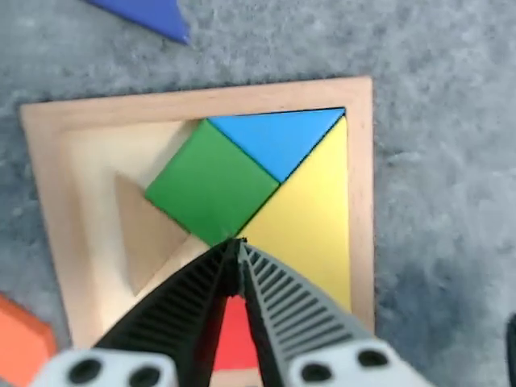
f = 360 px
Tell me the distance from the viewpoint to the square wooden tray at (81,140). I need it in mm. 132 millimetres
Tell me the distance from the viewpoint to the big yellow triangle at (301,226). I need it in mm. 135 millimetres
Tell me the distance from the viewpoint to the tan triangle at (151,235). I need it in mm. 139 millimetres
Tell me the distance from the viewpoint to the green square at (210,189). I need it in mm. 131 millimetres
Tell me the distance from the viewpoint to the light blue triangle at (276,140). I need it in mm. 128 millimetres
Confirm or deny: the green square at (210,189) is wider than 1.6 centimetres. yes
